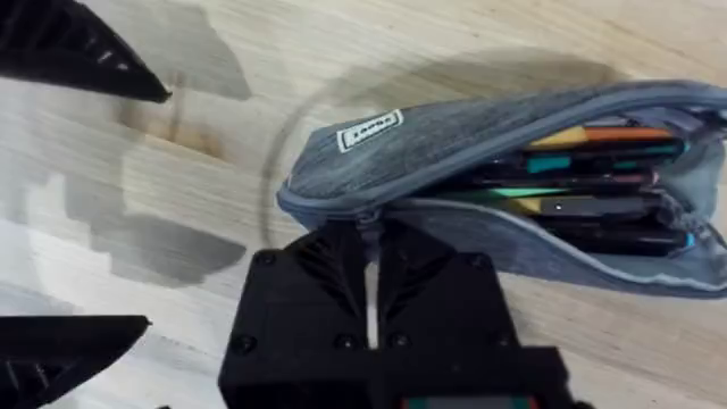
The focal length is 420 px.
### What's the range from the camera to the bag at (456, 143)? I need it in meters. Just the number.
0.189

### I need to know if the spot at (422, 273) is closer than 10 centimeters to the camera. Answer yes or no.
no

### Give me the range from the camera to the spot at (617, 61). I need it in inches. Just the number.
9.8

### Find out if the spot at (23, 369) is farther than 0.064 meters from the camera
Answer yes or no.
yes

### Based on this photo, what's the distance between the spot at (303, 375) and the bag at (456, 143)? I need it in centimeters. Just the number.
12.0

